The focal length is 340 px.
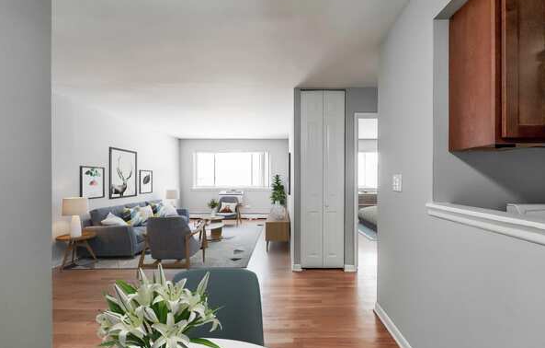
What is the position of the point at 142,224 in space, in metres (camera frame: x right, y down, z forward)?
(-2.49, 0.96, 6.61)

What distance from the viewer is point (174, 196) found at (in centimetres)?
909

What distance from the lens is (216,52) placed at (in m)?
3.35

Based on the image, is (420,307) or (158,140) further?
(158,140)

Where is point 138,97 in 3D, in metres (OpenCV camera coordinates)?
(-2.03, -1.16, 5.23)

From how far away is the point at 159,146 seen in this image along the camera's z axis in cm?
910

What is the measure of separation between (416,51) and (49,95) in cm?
237

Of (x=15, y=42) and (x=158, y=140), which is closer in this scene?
(x=15, y=42)

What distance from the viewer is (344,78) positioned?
13.6ft

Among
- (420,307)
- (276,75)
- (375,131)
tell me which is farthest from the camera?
(375,131)

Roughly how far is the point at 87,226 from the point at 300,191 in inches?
141

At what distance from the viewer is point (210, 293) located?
1.53m

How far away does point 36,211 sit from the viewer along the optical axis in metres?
2.07

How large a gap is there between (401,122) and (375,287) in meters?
2.12

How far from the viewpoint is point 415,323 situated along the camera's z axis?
219cm

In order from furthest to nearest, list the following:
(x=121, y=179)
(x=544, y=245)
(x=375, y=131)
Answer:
(x=375, y=131)
(x=121, y=179)
(x=544, y=245)

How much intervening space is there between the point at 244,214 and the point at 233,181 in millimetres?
1131

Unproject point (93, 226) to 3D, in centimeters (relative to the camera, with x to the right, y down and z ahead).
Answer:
(-278, 82, 537)

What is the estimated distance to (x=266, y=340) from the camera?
103 inches

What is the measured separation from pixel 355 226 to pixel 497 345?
3.18 metres

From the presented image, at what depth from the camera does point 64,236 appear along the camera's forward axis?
4.94m

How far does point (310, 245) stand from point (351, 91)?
2.14 metres

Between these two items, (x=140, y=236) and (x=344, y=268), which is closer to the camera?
(x=344, y=268)
